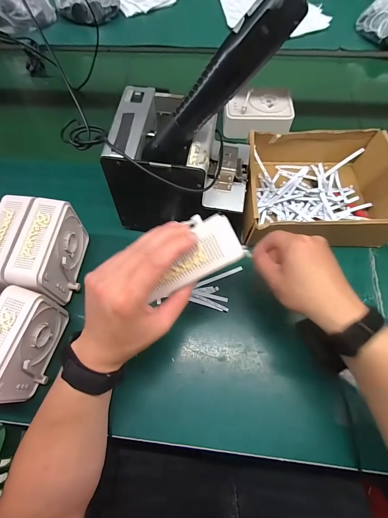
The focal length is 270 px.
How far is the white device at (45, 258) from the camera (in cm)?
37.3
